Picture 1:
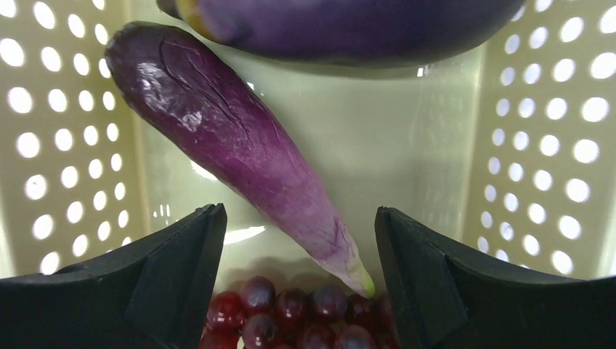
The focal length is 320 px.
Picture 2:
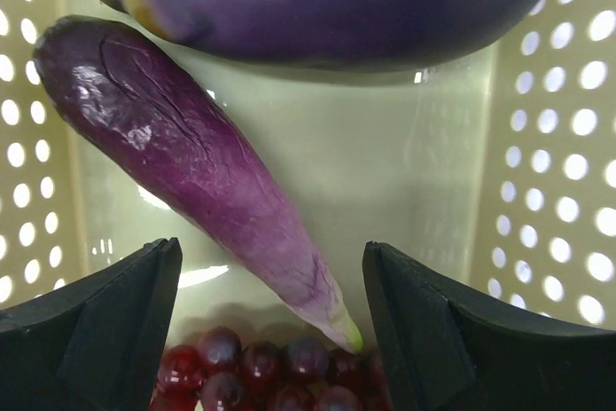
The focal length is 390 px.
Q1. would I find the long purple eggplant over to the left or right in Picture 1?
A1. left

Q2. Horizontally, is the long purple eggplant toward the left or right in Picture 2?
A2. left

